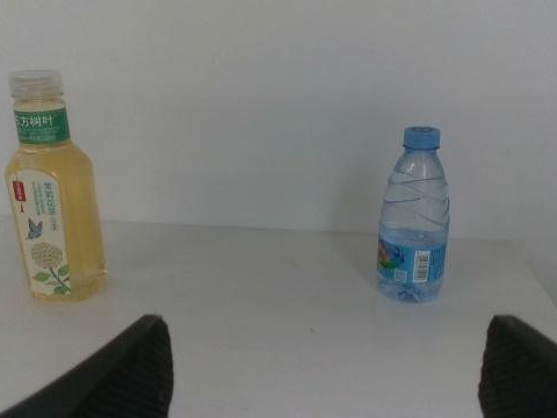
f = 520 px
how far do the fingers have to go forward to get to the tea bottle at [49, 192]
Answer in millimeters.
Close to 321 mm.
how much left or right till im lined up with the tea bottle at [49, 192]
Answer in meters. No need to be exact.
Probably 0.22 m to the left.
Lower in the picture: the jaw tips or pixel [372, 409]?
Pixel [372, 409] is lower in the picture.
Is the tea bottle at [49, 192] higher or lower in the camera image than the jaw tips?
The tea bottle at [49, 192] is higher in the camera image.
